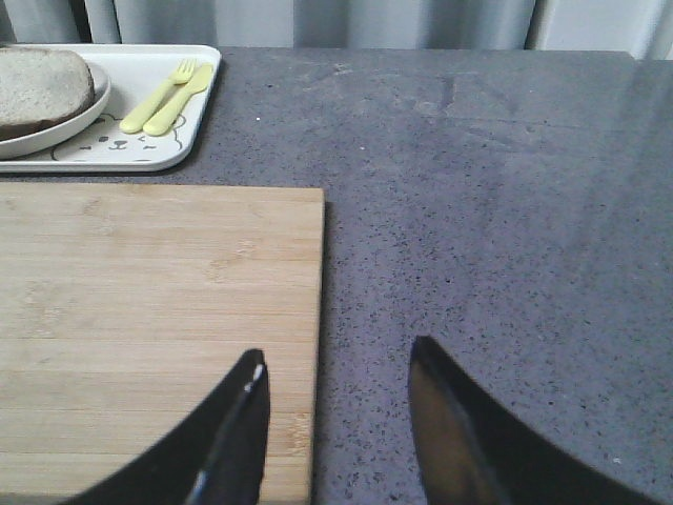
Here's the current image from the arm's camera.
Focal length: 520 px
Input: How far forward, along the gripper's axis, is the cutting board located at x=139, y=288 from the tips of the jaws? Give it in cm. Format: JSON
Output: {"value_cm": 19.7}
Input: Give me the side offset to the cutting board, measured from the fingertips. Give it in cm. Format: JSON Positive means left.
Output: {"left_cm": 12.6}
